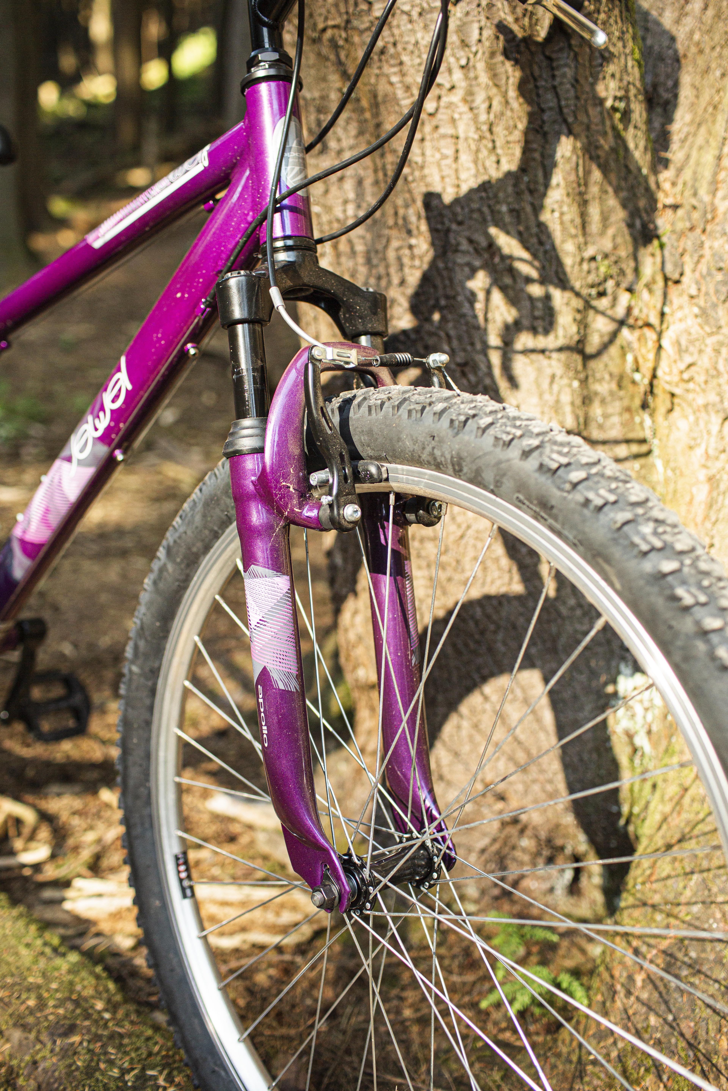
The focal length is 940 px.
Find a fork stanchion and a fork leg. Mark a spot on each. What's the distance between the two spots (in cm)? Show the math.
Fork stanchion: pixel (246, 357), depth: about 61.8 cm
Fork leg: pixel (281, 677), depth: about 62.7 cm
Gap in the image plane: about 21.2 cm
Depth gap = 62.7 - 61.8 = 0.9 cm
Straight-line distance = sqrt(gap in the image plane^2 + depth gap^2) = sqrt(21.2^2 + 0.9^2) = 21.2 cm
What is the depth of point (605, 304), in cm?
83.5
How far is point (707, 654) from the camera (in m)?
0.47
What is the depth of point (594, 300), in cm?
83.2
